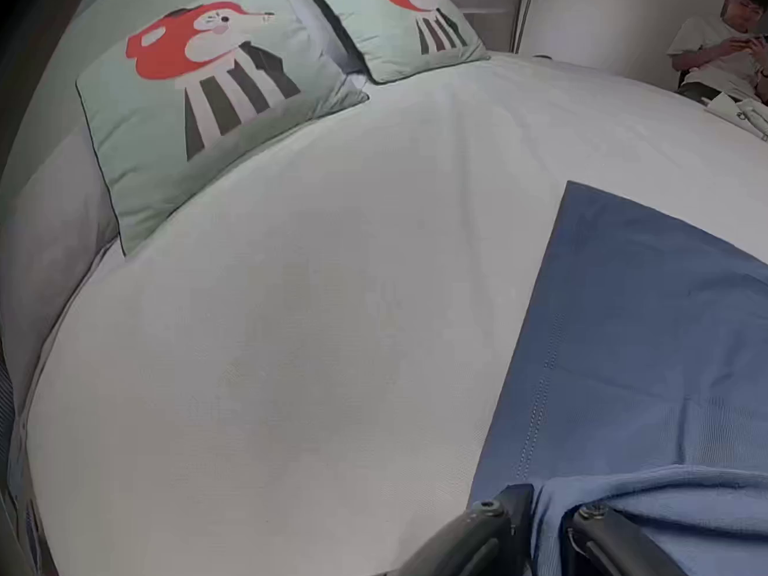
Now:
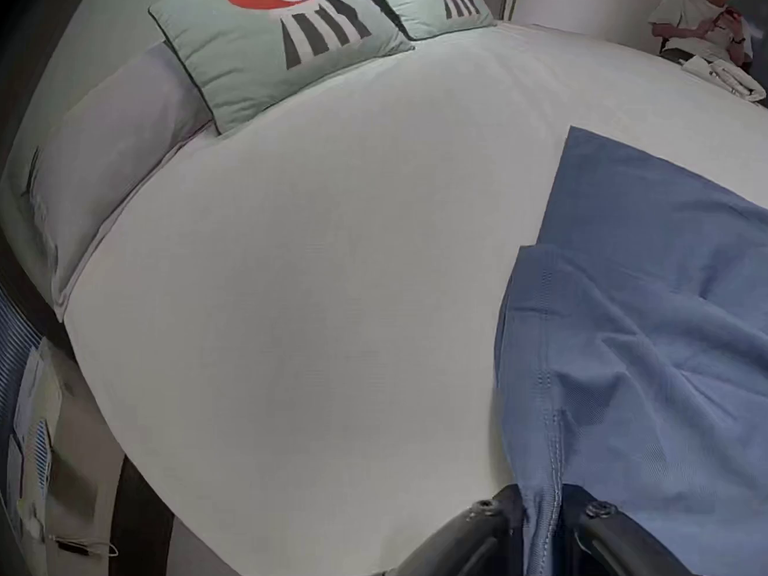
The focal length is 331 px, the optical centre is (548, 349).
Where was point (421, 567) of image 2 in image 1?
on the gripper
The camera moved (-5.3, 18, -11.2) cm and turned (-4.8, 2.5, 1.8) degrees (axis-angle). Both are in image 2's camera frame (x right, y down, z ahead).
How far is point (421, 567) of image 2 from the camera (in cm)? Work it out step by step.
In image 1: it moves with the camera, so can't triangulate
Depth ~ 6.2 cm
